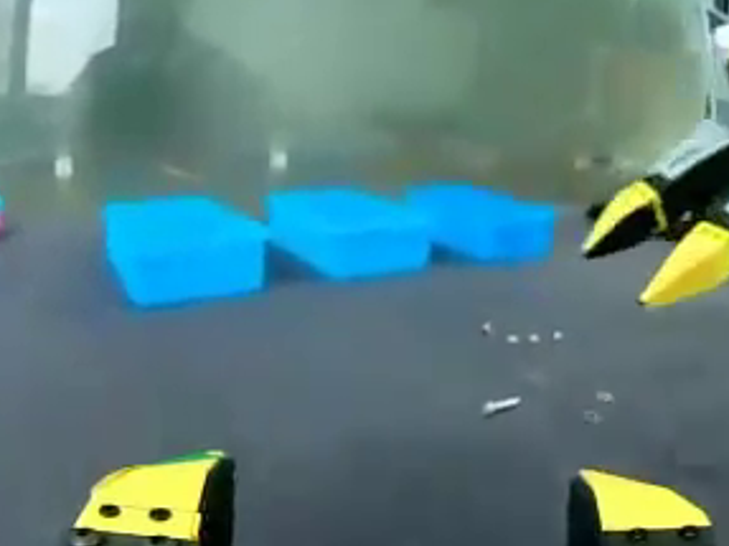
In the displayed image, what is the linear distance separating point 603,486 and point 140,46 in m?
0.671

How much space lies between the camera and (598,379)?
1.052 ft

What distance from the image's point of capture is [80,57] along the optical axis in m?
0.552

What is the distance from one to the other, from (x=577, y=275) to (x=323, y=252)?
0.879ft

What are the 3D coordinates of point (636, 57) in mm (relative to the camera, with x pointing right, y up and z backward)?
(604, 481, -1027)

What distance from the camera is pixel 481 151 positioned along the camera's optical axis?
89.5cm

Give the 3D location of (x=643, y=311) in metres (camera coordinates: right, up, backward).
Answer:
(0.250, -0.037, -0.438)

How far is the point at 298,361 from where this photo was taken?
0.331 m

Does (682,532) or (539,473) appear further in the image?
(539,473)

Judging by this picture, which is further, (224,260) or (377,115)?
(377,115)

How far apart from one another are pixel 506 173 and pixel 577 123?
0.214 meters

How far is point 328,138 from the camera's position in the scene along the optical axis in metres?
0.753

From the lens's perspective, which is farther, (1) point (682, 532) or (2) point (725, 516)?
(2) point (725, 516)

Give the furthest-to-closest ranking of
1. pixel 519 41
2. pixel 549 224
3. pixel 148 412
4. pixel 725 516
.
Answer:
pixel 519 41, pixel 549 224, pixel 148 412, pixel 725 516

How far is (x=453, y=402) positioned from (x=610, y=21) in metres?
1.006

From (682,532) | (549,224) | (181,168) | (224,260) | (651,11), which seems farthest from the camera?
(651,11)

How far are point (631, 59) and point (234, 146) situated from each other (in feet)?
2.897

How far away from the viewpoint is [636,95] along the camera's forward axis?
1.064m

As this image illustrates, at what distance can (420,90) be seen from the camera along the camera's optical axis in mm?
799

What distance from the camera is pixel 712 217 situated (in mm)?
235

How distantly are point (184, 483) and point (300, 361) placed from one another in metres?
0.240

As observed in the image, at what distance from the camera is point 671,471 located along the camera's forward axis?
0.224 meters

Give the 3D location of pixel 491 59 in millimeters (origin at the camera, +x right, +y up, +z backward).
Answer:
(212, 361, -845)
